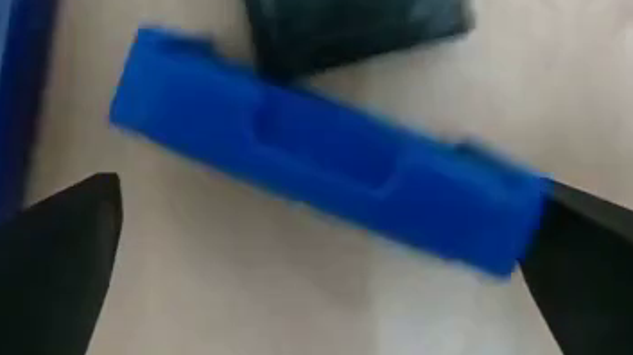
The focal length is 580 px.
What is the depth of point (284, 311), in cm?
12.1
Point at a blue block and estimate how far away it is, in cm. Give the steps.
Pixel: (438, 194)
Endpoints: (124, 72), (532, 231)
Size in the image = √((532 − 124)² + (231 − 72)²) = 438 px
Real size ≈ 6.3 cm
Depth = focal length × real size ÷ size in the image = 580 × 6.3 ÷ 438 = 8.3 cm
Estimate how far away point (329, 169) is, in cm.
8.6
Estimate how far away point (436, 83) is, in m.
0.11
